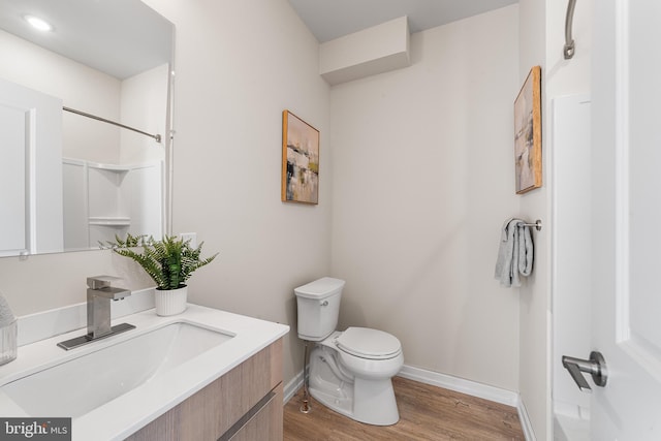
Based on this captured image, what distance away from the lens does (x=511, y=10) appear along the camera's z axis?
1.82 metres

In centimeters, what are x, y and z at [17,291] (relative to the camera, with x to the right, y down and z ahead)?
(-85, 19, 74)

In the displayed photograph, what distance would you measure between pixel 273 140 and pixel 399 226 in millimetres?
1149

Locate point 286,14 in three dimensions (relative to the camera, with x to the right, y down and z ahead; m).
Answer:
(-0.29, -1.36, 1.82)

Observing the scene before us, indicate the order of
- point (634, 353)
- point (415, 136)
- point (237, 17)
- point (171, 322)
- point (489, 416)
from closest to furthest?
point (634, 353)
point (171, 322)
point (237, 17)
point (489, 416)
point (415, 136)

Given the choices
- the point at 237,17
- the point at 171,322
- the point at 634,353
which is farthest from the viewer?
the point at 237,17

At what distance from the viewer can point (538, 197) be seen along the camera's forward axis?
135 cm

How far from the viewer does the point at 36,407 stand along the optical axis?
2.00 ft

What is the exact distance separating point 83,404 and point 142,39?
1186 mm

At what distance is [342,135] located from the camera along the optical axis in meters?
2.40

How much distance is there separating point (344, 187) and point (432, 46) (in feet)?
4.06

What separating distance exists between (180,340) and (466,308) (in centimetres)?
180

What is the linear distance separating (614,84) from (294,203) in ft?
5.34

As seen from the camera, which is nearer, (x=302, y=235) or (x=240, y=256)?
(x=240, y=256)

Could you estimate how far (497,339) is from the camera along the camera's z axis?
1.86 m

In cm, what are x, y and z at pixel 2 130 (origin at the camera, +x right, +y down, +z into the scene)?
(-83, -23, 70)

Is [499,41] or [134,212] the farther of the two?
[499,41]

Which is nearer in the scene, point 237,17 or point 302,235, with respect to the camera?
point 237,17

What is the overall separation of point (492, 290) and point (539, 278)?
56 centimetres

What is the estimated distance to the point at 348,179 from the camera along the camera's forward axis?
2.37 metres

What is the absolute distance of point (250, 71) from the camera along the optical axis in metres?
1.52

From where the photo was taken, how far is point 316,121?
2.21 m

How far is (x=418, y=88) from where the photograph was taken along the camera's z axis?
210 centimetres
